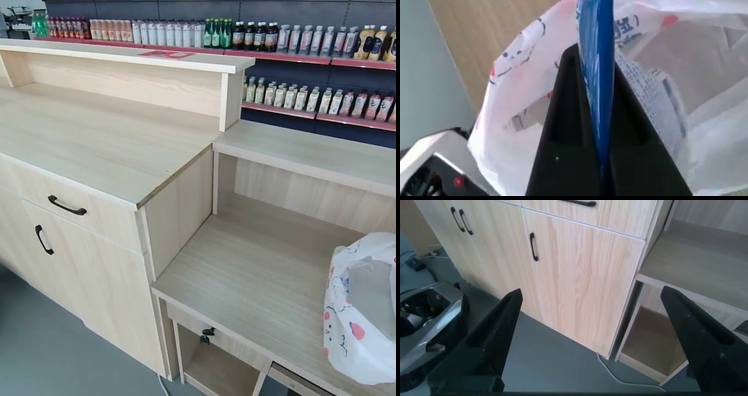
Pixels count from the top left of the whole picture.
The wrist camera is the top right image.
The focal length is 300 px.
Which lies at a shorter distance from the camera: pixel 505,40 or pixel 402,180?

pixel 505,40

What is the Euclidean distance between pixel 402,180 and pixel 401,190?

about 3.0 centimetres

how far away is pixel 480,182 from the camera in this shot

about 96.3 centimetres

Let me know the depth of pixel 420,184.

about 99.2 centimetres

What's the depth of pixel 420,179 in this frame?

about 99.3 centimetres

